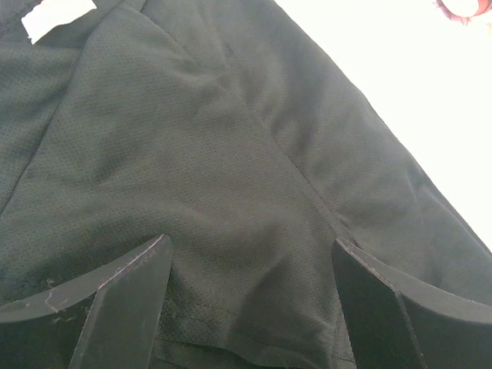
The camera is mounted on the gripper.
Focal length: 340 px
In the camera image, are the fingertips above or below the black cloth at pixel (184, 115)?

below

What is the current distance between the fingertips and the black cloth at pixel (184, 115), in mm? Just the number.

65

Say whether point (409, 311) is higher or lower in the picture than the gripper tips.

lower

